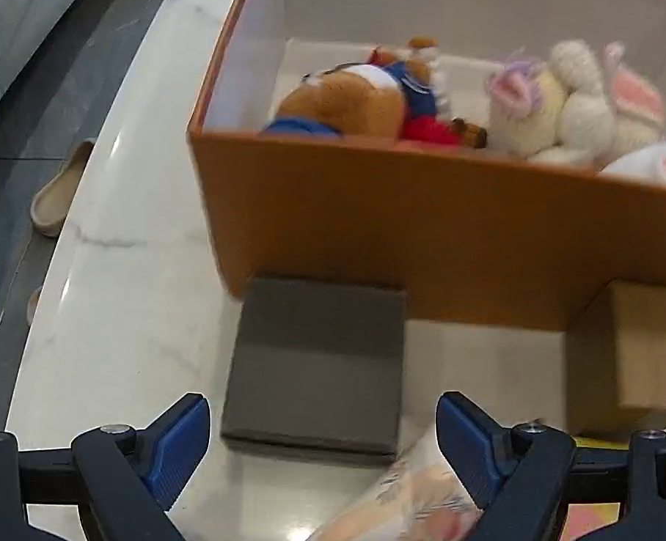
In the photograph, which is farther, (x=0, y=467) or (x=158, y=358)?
(x=158, y=358)

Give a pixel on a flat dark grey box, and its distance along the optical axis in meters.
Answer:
[315,363], 0.222 meters

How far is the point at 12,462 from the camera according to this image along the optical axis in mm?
77

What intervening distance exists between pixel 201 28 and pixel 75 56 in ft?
2.477

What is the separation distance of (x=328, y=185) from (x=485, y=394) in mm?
133

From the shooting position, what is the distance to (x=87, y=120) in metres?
0.873

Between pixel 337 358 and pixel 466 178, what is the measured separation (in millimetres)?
92

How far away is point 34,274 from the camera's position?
71.4 centimetres

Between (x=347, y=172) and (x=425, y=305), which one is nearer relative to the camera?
(x=347, y=172)

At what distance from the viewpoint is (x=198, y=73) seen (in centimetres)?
35.8

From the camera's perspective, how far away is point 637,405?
0.624ft

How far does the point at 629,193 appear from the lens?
0.564ft

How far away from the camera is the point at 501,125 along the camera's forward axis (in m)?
0.283

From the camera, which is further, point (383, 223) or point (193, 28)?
point (193, 28)

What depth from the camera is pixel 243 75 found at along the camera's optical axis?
0.788ft

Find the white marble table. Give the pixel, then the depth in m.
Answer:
(147, 225), 0.293 m

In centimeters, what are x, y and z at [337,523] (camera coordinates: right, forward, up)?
(0.2, 20.4, -10.1)

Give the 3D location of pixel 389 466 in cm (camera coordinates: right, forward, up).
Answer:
(2.5, 23.2, -8.7)

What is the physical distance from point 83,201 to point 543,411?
279mm
